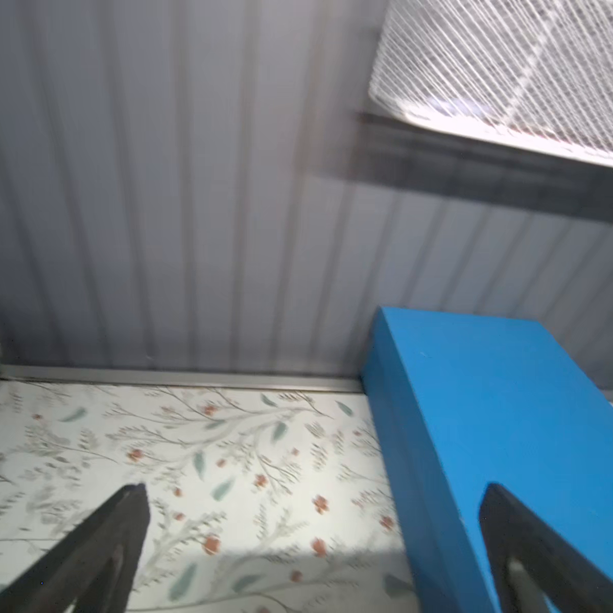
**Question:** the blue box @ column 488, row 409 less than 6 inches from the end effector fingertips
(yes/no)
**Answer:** no

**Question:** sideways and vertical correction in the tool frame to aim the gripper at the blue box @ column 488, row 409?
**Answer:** 7.5 inches right, 6.5 inches down

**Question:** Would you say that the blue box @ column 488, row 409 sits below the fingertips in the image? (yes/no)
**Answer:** no

